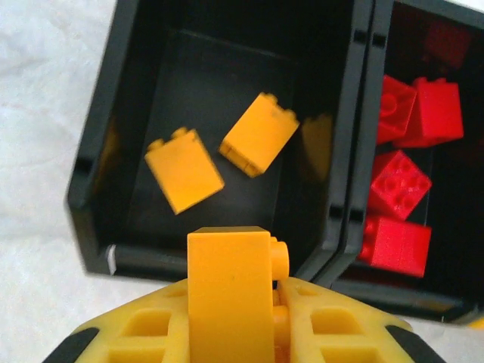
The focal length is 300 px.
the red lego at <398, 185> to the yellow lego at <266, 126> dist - 9 cm.
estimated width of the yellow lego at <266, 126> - 3 cm.
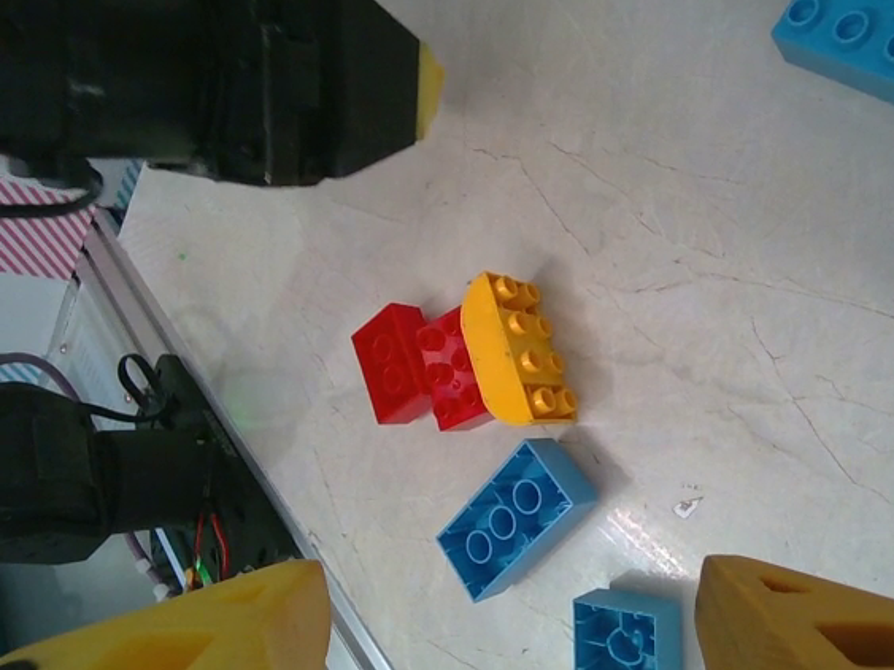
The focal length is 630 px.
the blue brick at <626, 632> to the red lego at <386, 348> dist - 16 cm.
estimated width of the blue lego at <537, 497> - 4 cm.
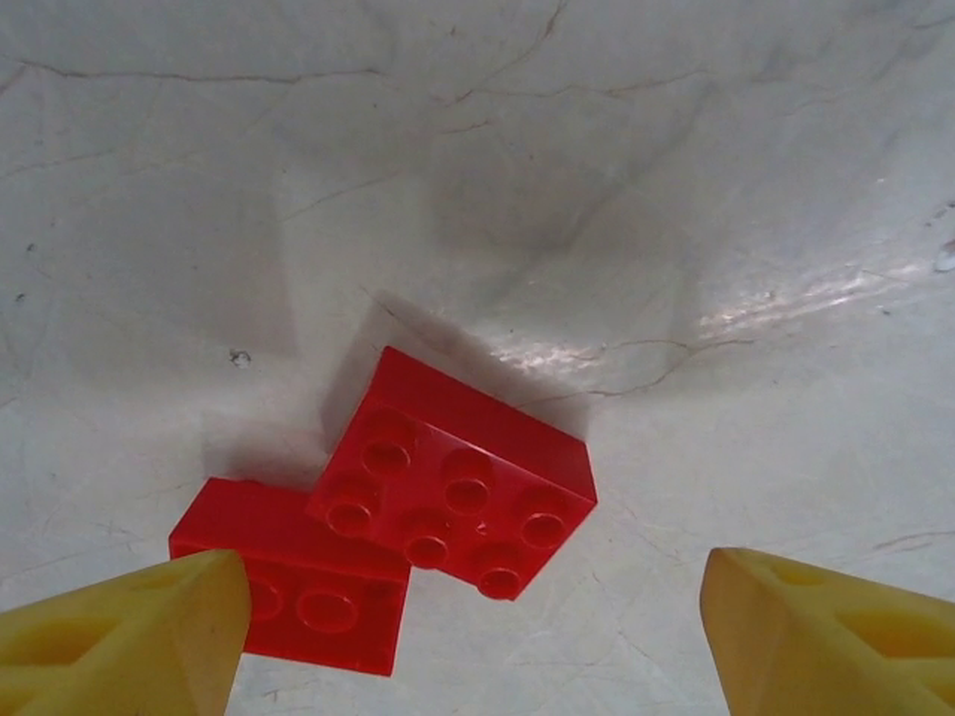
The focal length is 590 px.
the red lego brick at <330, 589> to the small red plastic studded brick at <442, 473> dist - 4 cm.
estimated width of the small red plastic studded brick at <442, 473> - 5 cm.
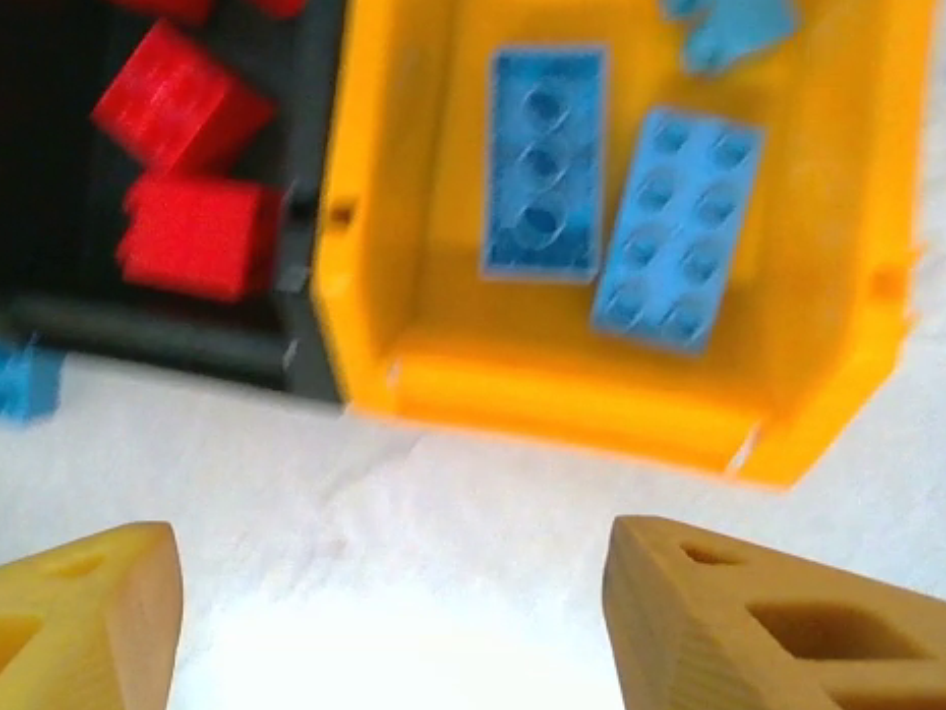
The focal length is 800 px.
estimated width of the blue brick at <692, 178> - 3 cm.
